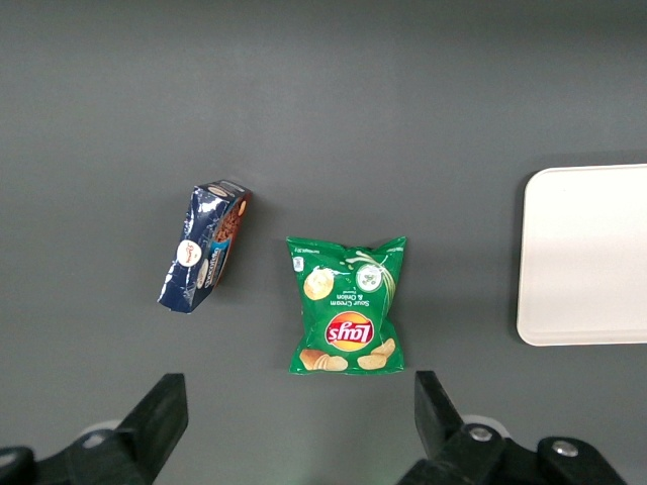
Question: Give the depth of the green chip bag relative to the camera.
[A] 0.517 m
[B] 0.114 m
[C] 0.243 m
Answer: A

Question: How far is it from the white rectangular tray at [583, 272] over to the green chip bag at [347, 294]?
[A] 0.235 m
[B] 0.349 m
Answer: B

